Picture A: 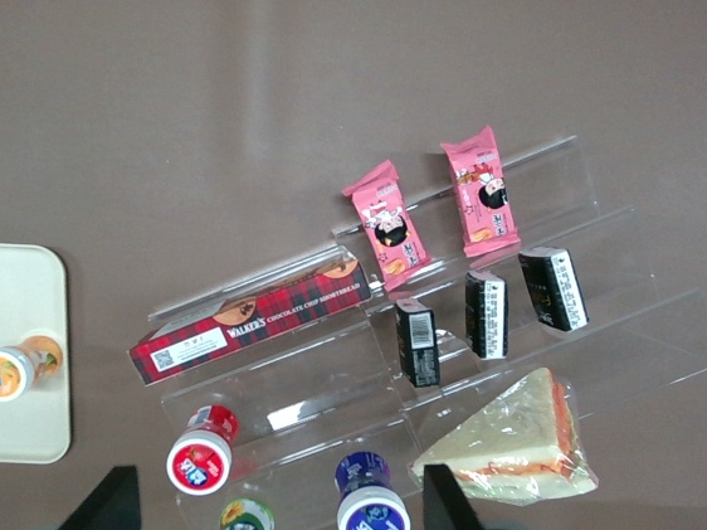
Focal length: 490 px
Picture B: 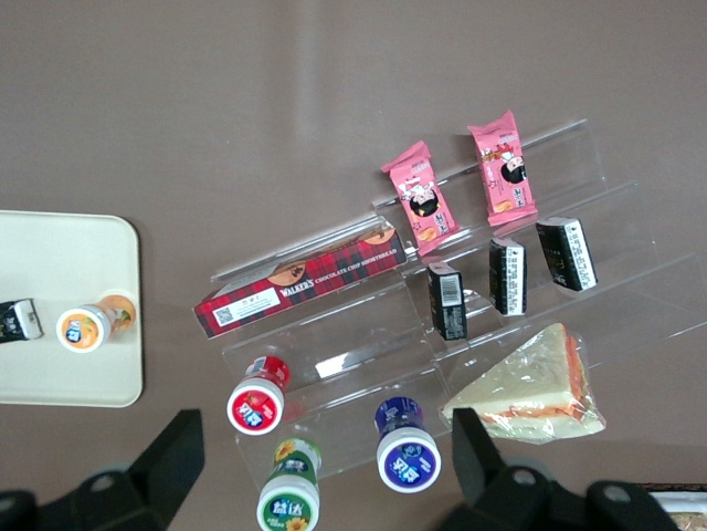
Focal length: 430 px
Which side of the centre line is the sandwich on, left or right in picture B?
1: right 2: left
1
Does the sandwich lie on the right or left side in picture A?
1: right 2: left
1
